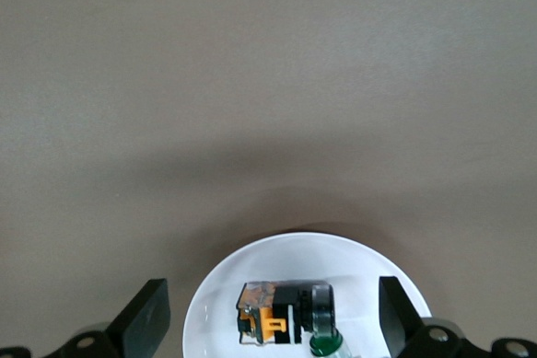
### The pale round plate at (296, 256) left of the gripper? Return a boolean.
false

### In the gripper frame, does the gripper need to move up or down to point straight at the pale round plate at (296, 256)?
down

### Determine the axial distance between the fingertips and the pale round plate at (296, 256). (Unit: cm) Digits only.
9.4

